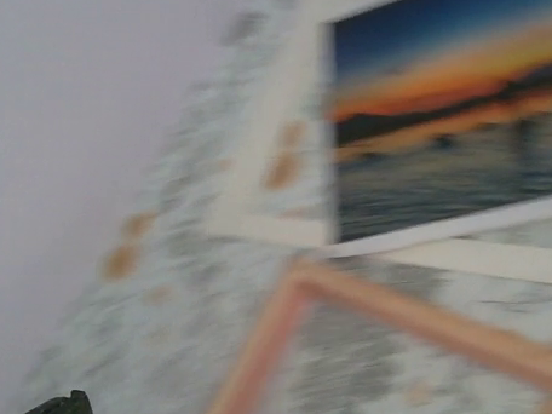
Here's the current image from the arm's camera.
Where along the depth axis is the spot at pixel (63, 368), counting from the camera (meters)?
0.485 m from the camera.
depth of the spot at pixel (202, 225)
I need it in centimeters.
It's 49.2 cm away.
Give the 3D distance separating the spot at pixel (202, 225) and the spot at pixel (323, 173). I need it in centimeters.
Just about 12.3 cm.
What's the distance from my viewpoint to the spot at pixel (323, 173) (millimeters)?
About 456 mm.
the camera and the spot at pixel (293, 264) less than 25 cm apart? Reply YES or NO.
NO
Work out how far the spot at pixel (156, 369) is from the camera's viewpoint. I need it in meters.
About 0.436 m.
